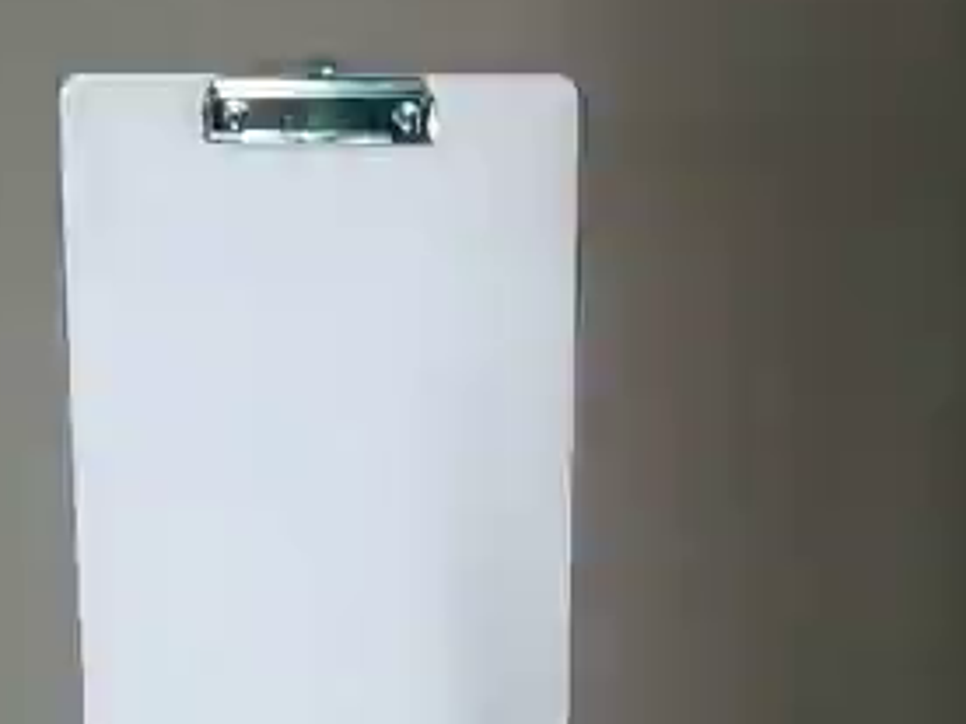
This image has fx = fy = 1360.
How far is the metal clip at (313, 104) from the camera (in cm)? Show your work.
Actual size ~ 9.8 cm
Edges: (204, 104), (432, 104)
Size in the image = 432 - 204 = 228 px
Distance = focal length * actual size / size in the image = 1360 * 9.8 / 228 = 58.5 cm
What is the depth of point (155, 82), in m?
0.586
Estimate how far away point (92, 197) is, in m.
0.592
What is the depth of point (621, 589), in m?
0.616
